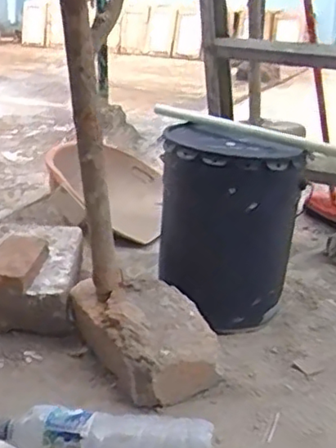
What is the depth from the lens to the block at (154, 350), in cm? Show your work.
Edges: (81, 336), (217, 336)
True span across the view ≈ 24.7 cm
Span in the image = 217 − 81 = 136 px
Focal length ≈ 610 px
Depth = focal length × true span / span in the image = 610 × 24.7 / 136 = 110.8 cm
